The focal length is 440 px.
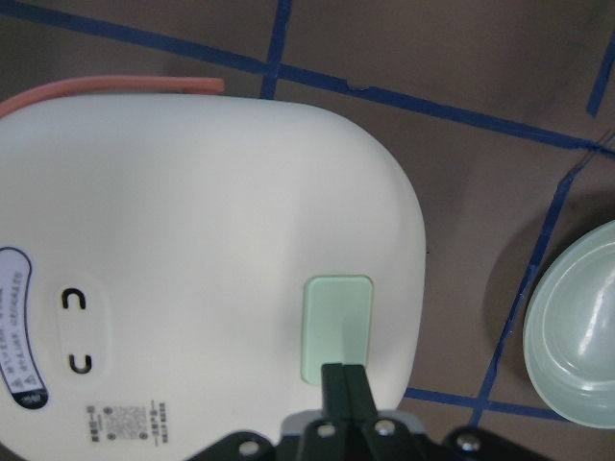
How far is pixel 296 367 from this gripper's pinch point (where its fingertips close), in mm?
21

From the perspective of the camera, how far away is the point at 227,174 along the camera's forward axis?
15.3cm

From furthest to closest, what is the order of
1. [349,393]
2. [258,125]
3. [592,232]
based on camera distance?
[592,232]
[258,125]
[349,393]

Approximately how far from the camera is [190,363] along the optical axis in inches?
6.54

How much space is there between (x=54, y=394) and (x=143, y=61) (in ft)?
0.752

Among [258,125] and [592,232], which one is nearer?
[258,125]

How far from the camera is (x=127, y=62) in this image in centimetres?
30.8

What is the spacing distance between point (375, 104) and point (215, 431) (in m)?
0.245

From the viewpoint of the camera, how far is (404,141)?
0.337 meters

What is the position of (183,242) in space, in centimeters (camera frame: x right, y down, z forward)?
(-4.6, 0.5, 15.5)

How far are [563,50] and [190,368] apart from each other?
33.7 cm

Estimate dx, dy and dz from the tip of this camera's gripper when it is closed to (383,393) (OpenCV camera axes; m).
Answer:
(0.018, 0.008, 0.022)

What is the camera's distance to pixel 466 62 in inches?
12.80

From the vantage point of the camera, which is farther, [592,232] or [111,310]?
[592,232]

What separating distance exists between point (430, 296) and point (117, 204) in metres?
0.285

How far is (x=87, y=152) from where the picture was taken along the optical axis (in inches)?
5.85

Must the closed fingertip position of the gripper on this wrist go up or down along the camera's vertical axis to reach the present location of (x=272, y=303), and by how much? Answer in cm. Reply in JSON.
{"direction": "up", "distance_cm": 3.2}

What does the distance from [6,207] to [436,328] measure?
32.8cm

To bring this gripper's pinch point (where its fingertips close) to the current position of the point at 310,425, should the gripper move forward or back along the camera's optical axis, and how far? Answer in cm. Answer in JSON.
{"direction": "back", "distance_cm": 4.3}

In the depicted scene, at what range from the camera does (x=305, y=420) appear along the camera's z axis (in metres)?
0.133

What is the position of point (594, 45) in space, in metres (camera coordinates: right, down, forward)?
(0.209, -0.136, 0.329)

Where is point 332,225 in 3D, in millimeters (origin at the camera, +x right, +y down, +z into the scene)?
(7, -1, 159)

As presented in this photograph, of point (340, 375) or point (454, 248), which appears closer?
point (340, 375)

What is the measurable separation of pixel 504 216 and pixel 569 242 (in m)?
0.063

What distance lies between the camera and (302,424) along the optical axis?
0.128 meters

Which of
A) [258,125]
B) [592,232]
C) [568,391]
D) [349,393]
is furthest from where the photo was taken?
[568,391]

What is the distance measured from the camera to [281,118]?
0.160 meters
